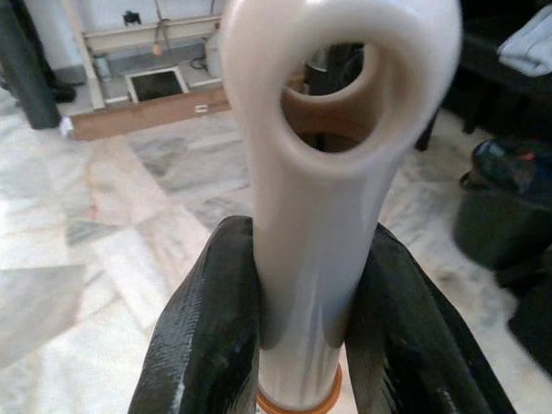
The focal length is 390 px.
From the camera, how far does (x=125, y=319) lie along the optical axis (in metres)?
1.002

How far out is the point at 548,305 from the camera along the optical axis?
86.2 cm

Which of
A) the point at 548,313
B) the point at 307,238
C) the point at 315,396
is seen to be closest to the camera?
the point at 307,238

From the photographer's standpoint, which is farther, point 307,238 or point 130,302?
point 130,302

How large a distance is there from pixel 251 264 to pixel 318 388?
44mm

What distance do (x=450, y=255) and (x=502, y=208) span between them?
24.8 centimetres

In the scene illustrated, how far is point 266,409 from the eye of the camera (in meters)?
0.102

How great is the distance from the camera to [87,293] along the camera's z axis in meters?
1.058

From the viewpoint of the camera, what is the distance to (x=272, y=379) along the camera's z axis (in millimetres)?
94

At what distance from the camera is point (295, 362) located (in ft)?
0.281

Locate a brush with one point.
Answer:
[333,167]

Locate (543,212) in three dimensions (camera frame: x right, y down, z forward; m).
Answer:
(0.615, 0.012, 0.901)

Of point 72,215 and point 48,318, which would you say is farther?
point 72,215

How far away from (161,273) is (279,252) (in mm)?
1108

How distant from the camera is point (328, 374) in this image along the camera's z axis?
0.308 ft

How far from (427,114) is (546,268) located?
3.129ft

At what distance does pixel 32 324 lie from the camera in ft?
3.240

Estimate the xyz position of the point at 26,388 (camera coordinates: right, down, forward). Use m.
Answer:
(-0.568, 0.414, 0.878)
